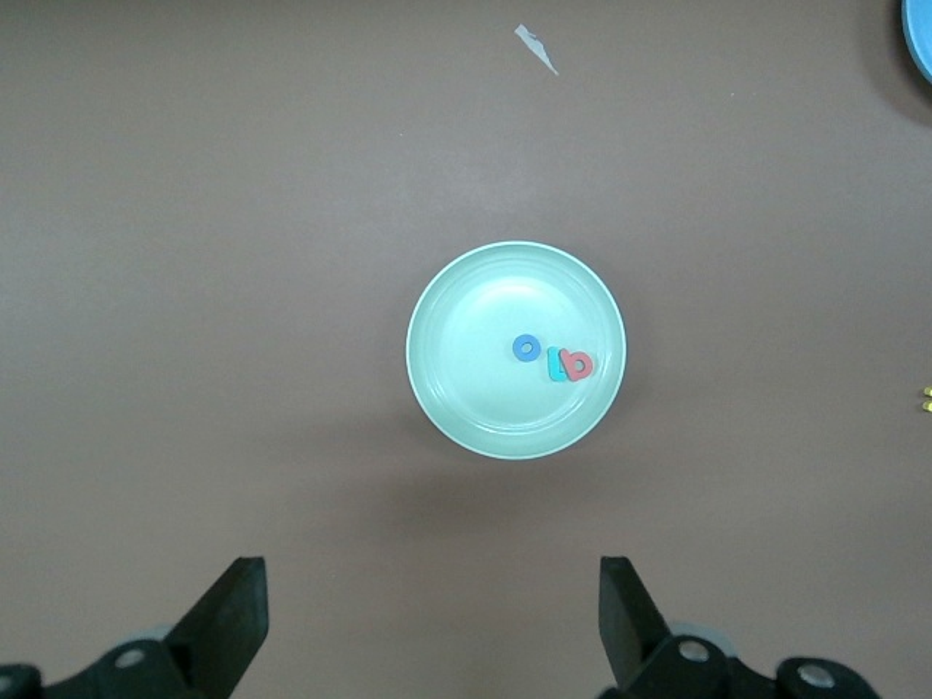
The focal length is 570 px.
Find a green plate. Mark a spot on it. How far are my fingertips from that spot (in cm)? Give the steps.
Where the fingertips would meet: at (435, 569), depth ≈ 16.4 cm
Green plate: at (516, 331), depth ≈ 52.5 cm
Forward = object depth − fingertip depth = 52.5 − 16.4 = 36.1 cm
Right of the fingertips ≈ 5.3 cm
Down from the fingertips ≈ -8.5 cm
Distance = √(forward² + right² + down²) = √(36.1² + 5.3² + (-8.5)²) = 37.5 cm
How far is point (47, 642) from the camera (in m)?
0.565
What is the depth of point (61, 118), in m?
0.507
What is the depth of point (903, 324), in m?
0.529
